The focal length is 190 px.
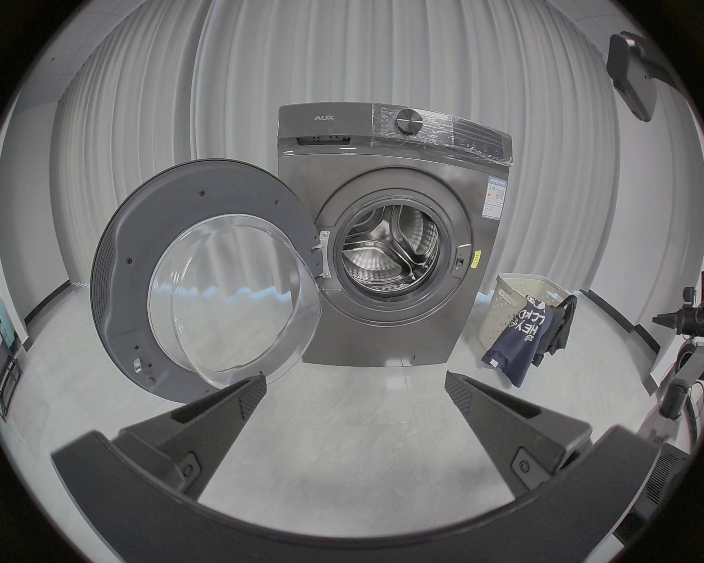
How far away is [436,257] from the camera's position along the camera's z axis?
0.550m

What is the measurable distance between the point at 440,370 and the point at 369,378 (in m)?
0.304

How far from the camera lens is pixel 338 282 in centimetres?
54.7

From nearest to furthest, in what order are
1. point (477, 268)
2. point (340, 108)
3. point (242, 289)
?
point (242, 289), point (340, 108), point (477, 268)

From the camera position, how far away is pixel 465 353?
78.1cm

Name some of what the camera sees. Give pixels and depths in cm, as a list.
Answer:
- machine [388,235]: 76.2 cm

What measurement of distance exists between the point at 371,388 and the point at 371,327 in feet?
0.804

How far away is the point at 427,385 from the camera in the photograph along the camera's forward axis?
0.651m

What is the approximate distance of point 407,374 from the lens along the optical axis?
0.697 m

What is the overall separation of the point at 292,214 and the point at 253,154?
0.776 m

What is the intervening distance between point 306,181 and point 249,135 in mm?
731

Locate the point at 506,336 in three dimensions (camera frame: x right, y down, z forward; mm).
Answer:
(608, 216, 607)

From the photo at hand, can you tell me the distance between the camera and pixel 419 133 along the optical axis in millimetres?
344

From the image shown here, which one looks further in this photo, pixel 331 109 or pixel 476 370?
pixel 476 370

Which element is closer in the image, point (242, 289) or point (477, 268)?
point (242, 289)

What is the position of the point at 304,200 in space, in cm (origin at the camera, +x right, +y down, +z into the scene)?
(-11.5, -19.5, 43.1)

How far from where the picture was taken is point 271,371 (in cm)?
34.1

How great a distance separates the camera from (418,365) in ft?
2.345
